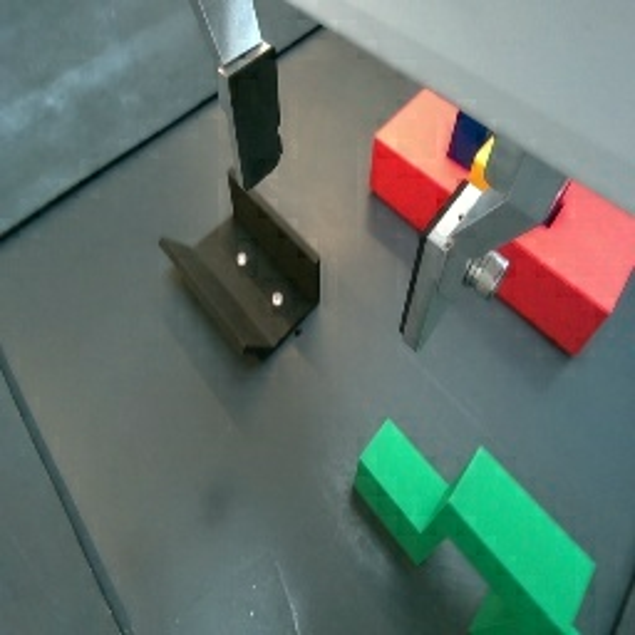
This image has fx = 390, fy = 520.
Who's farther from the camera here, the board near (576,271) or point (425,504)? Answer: The board near (576,271).
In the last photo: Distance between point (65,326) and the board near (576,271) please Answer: Approximately 44.3 cm.
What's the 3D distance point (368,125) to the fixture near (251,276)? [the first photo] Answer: Approximately 22.4 cm.
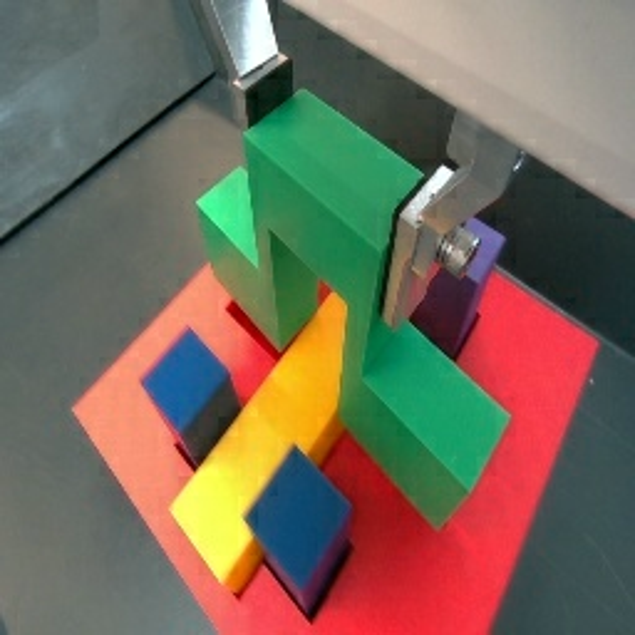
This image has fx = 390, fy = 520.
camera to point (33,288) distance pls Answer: Approximately 34.7 cm.
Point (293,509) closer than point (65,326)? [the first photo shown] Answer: Yes.
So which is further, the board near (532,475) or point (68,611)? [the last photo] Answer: Point (68,611).
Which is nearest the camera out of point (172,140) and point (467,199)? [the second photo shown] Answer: Point (467,199).
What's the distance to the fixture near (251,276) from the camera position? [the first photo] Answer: Approximately 36.8 cm.
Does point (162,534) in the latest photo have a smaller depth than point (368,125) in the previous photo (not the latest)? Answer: Yes.
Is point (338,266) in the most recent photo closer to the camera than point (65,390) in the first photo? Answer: Yes.
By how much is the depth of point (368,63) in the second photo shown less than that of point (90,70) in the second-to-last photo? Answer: 8.7 cm.
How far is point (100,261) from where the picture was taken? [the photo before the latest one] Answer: Approximately 38.4 cm.
